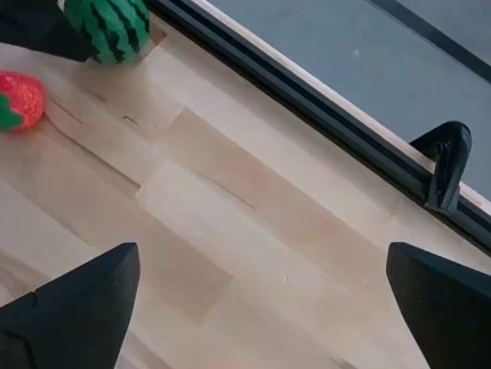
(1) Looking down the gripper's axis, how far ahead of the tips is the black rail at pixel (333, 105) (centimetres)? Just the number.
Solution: 21.8
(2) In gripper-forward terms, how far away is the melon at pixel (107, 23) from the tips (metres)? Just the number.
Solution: 0.186
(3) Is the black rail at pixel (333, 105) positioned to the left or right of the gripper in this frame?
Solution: right
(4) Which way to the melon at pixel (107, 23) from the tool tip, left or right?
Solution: left
